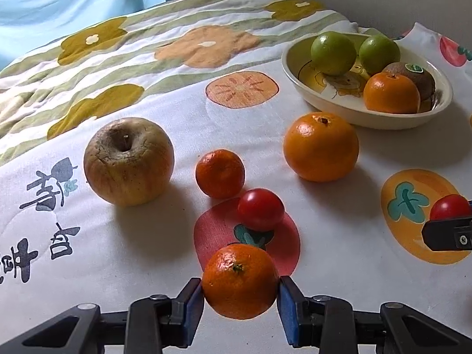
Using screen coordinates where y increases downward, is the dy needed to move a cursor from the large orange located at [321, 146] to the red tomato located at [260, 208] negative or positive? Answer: positive
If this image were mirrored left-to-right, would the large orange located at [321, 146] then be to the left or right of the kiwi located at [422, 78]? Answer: right
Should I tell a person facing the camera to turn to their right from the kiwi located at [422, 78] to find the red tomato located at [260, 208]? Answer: yes
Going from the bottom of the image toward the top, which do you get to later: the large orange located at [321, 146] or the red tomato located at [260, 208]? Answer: the large orange
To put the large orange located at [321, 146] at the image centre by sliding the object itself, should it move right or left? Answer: left
